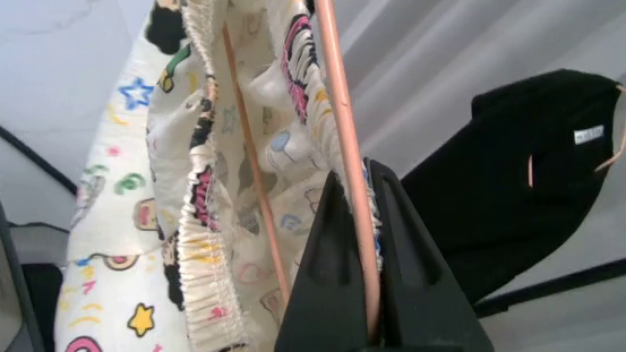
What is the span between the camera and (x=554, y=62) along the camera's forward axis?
0.82 metres

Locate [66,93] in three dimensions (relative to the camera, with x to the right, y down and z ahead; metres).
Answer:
(-0.746, -0.250, 1.122)

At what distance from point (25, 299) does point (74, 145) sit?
88.3cm

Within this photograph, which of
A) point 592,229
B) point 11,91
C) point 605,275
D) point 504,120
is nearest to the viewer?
point 605,275

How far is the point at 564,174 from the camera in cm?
45.5

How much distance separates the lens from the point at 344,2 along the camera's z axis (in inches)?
51.49

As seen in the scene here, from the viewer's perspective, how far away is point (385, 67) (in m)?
1.25

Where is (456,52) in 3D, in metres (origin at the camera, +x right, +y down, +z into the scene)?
(0.413, -0.355, 1.028)

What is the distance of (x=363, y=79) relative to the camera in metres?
1.33

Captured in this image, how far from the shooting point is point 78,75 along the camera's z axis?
46.08 inches

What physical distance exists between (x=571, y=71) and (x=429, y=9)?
2.016 feet

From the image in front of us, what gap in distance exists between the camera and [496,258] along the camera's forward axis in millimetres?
450

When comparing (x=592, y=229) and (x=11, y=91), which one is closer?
(x=592, y=229)

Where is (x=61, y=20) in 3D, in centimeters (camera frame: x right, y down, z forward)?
(-83.2, -51.4, 122.8)

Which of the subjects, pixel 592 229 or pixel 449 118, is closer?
pixel 592 229

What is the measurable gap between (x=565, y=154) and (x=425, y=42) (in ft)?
2.45

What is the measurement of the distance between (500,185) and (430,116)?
2.065 ft

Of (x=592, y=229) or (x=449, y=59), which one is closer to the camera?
(x=592, y=229)

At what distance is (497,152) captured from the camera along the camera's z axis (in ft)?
1.91

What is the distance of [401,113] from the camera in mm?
1203

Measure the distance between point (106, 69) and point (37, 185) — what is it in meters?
0.47

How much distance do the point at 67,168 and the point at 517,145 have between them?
3.617 feet

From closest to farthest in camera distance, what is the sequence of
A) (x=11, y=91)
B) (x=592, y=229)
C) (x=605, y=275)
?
1. (x=605, y=275)
2. (x=592, y=229)
3. (x=11, y=91)
